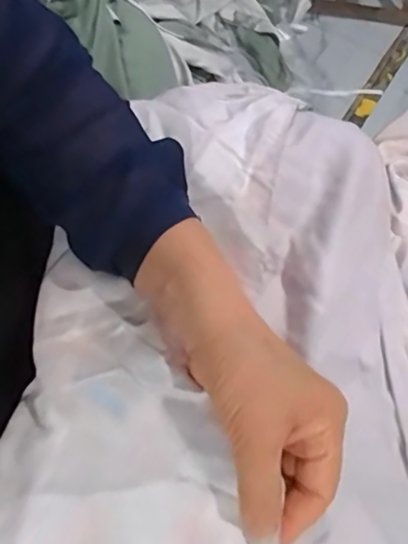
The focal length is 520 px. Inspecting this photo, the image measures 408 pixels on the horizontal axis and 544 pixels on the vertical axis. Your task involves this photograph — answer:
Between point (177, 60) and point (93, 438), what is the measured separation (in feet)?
2.378

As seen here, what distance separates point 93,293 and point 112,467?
0.356 ft

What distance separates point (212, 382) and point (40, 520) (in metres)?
0.118

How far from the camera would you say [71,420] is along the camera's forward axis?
0.346 meters

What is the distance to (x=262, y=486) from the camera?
0.287 metres

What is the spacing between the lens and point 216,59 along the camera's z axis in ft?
3.123

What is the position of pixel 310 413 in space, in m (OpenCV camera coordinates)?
(0.059, 0.073, 0.296)

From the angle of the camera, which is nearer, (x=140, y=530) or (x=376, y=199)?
(x=140, y=530)

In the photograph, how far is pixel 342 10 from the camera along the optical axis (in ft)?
3.337

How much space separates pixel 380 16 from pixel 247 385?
1.013 m

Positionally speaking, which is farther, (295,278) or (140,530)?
(295,278)

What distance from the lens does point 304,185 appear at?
40.0 cm

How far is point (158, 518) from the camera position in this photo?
1.038ft

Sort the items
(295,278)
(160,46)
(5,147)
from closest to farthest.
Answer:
(5,147)
(295,278)
(160,46)

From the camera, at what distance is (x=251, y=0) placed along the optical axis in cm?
101.0

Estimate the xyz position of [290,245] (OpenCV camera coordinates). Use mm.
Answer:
(69, -22, 410)

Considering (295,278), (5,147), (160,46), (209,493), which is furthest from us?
(160,46)

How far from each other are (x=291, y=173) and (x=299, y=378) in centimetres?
16.6

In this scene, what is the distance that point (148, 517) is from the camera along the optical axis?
1.042 feet

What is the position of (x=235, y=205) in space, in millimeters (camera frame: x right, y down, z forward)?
(24, -52, 396)

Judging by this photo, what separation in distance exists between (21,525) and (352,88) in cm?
88.3

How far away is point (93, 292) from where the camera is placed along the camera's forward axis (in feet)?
1.233
